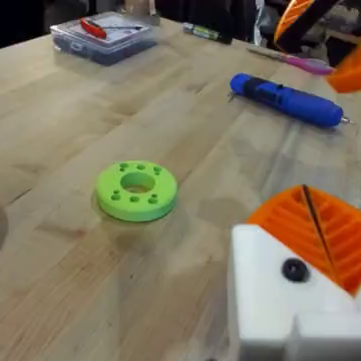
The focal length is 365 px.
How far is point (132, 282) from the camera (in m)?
0.325
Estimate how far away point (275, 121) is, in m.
0.616
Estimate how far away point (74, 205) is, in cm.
38.6
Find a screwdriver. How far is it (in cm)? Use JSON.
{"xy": [286, 98], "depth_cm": 62.4}
